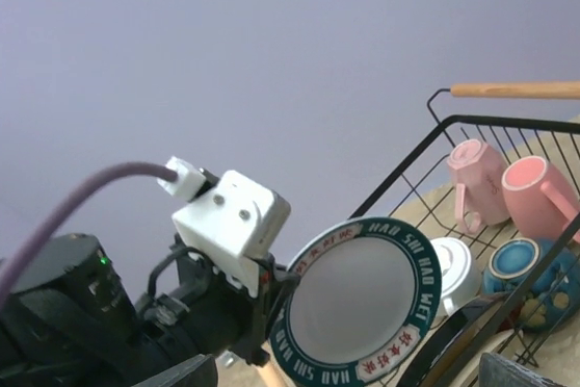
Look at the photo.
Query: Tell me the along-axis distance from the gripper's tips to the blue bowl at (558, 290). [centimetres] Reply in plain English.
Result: 24.6 cm from the fingertips.
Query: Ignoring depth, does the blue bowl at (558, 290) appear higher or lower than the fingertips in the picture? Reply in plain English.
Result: The blue bowl at (558, 290) is higher in the picture.
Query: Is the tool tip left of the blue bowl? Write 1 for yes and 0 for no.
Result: 1
